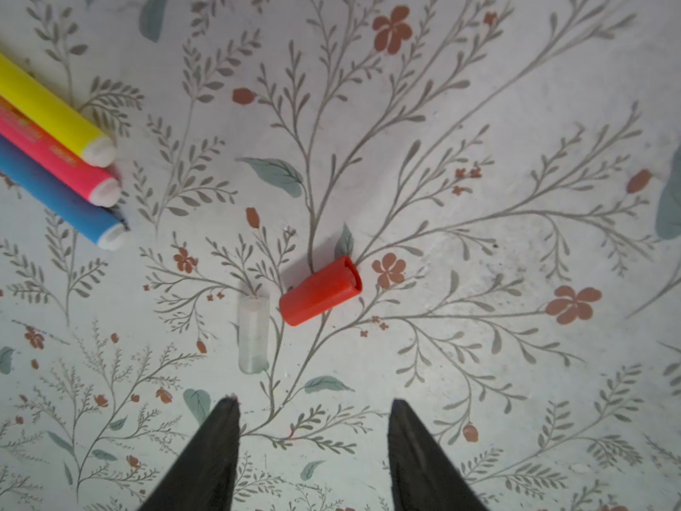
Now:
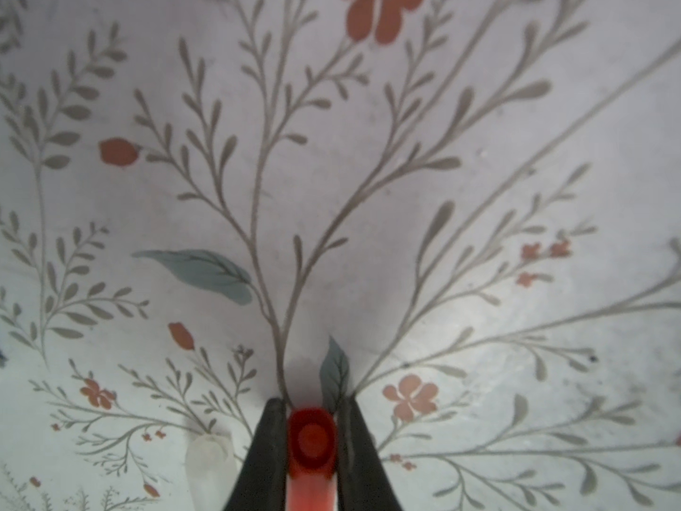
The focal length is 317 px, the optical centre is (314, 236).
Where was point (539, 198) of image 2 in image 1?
[464, 141]
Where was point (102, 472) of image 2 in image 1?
[169, 329]
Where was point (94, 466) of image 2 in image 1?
[164, 323]
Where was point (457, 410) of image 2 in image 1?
[416, 281]
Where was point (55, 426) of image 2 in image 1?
[146, 287]
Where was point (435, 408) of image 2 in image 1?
[403, 279]
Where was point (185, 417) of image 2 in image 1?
[240, 281]
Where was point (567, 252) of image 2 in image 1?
[479, 175]
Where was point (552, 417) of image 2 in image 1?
[473, 288]
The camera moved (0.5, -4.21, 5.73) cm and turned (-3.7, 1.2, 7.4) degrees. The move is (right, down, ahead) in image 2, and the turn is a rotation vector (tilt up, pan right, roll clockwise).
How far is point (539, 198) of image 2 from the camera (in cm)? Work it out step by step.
In image 1: (464, 141)
Lens distortion: small
Corrected for the turn = (464, 141) rotated by (3.7, -1.2, -7.4) degrees = (444, 101)
Shift in y = 101 - 198 = -97 px
Pixels from centre = 101 - 236 = -135 px
Depth = (focal length * move down - pixels from centre * move ahead) / shift = (317 * (-4.21) - (-135) * 5.73) / (-97) = (-1334.57 - (-773.55)) / (-97) = -561.02 / (-97) = 5.8 cm
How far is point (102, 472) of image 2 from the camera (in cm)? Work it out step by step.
In image 1: (169, 329)
Lens distortion: small, but non-square pixels can throw off triangulation
Depth by eye ~ 13.2 cm
